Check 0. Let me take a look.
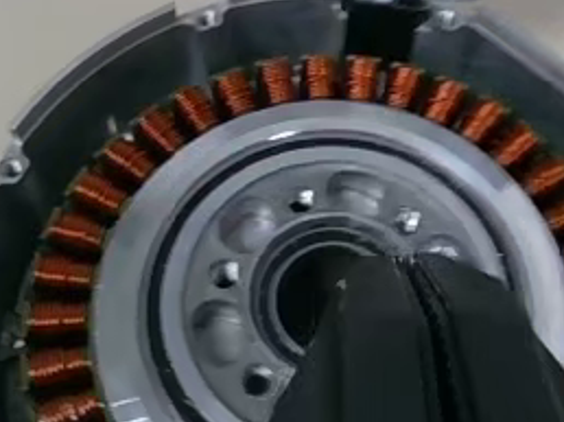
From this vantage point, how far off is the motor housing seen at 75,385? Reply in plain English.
That's 10.4 centimetres.
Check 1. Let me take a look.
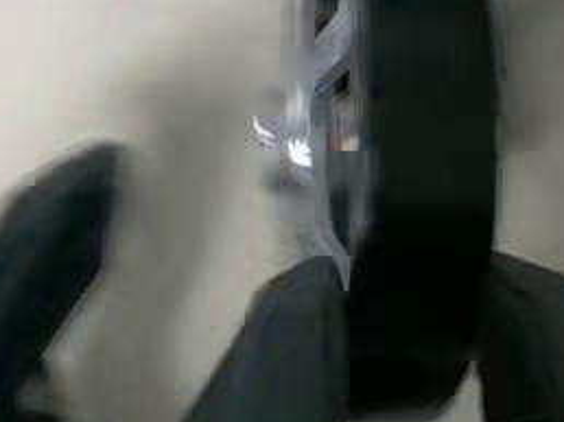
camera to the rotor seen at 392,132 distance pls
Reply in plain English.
The rotor seen at 392,132 sits about 8.2 centimetres away.
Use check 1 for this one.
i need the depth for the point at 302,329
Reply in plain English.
7.6 centimetres from the camera.
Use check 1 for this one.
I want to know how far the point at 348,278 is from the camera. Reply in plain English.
The camera is 8.7 centimetres from the point at 348,278.
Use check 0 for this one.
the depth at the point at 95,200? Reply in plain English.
That's 11.4 centimetres.
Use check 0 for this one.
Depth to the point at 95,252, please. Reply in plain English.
11.1 centimetres or so.
